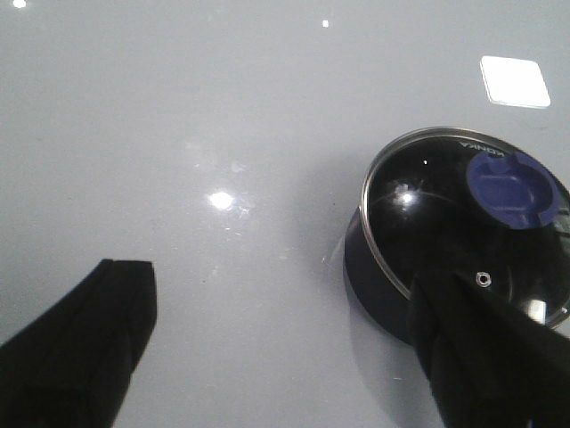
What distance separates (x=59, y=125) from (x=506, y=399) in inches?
17.95

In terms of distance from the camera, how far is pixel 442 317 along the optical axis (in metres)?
0.09

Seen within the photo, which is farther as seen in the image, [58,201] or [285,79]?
[285,79]

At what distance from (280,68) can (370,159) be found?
155mm

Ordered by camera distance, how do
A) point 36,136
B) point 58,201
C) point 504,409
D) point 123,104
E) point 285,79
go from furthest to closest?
point 285,79 > point 123,104 > point 36,136 > point 58,201 > point 504,409

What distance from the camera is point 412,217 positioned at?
38.6 cm

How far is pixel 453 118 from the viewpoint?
500mm

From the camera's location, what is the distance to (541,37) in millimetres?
596

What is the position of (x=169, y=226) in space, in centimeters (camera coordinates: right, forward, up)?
(-10.4, 39.3, -2.9)

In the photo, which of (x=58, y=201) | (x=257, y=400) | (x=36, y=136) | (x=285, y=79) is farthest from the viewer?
(x=285, y=79)

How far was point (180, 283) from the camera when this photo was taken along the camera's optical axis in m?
0.37

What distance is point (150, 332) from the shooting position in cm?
10.1

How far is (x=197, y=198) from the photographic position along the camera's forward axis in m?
0.41

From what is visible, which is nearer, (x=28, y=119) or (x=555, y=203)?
(x=555, y=203)

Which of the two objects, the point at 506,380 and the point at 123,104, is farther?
the point at 123,104

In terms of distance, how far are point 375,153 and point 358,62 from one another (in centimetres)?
13.5

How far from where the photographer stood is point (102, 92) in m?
0.46

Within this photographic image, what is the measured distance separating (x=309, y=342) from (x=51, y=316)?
0.971 ft

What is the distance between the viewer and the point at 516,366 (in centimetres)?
7.5

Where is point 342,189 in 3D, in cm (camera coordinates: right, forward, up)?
(5.6, 43.4, 0.5)

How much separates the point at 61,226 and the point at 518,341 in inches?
15.13

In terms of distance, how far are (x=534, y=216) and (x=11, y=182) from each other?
0.42 m

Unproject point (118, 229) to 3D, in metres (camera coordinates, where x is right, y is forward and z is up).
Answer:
(-0.147, 0.386, -0.031)
